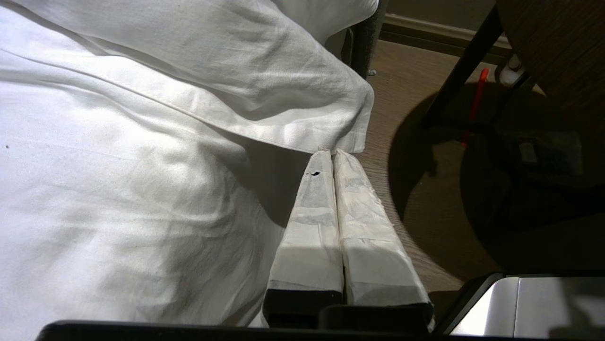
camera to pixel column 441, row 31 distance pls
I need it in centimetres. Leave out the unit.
75.5

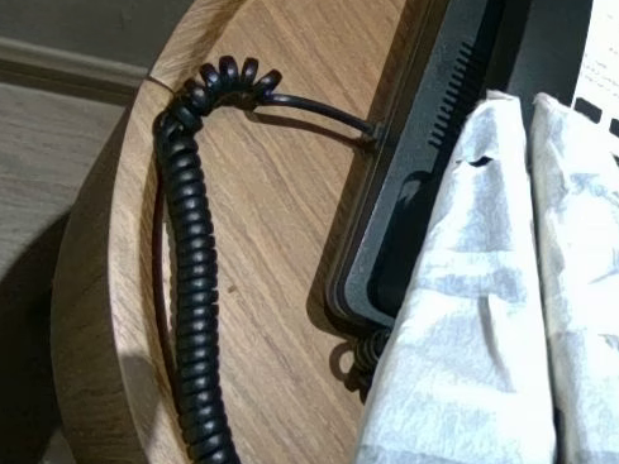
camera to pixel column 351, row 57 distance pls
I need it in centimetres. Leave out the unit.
37.8

